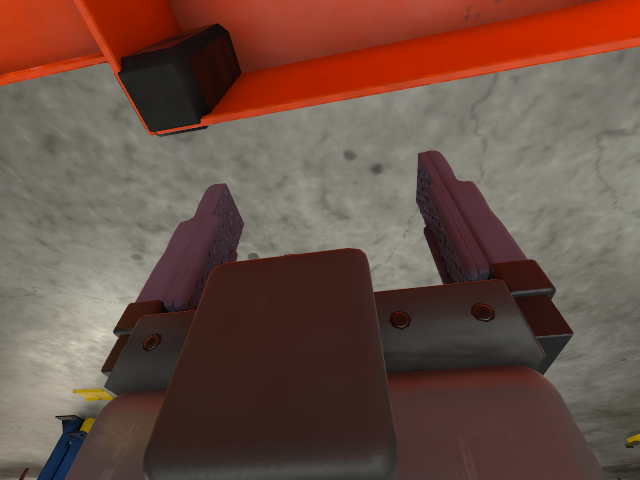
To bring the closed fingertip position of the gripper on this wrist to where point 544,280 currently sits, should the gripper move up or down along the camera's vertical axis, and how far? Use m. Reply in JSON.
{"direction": "down", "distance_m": 0.036}

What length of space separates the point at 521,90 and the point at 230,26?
1.259m

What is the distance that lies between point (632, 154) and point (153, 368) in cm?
185.6

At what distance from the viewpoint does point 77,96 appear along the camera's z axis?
112.2 cm

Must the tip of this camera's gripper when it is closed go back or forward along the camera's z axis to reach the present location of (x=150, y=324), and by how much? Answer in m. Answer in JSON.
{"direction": "back", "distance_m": 0.077}

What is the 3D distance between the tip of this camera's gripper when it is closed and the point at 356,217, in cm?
135.7

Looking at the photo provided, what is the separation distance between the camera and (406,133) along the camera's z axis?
1.212 m

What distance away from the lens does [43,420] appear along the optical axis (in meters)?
3.519

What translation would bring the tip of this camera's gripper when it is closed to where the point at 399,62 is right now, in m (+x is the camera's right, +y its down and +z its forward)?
(0.047, -0.082, 0.025)

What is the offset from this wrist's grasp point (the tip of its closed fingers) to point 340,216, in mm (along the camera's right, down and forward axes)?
(101, -92, 1339)

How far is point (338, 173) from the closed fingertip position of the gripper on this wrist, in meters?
1.212

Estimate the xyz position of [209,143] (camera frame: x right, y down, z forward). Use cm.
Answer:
(-45.8, -40.0, 124.3)

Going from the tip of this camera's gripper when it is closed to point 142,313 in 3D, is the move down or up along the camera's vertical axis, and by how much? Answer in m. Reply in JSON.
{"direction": "down", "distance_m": 0.048}

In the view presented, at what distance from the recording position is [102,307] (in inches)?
79.34

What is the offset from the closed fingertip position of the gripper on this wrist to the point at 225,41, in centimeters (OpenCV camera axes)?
(-6.8, -11.5, 5.6)

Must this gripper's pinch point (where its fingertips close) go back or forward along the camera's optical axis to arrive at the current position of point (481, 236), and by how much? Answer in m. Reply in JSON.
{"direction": "back", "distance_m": 0.062}

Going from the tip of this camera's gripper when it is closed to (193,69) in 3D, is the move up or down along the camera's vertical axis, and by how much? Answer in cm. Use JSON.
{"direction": "up", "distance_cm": 6.5}

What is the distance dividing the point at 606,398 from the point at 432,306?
4406 millimetres

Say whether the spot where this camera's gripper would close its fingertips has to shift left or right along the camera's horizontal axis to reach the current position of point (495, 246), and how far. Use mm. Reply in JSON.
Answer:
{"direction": "right", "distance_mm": 51}

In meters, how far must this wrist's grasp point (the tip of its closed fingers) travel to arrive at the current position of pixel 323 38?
0.143
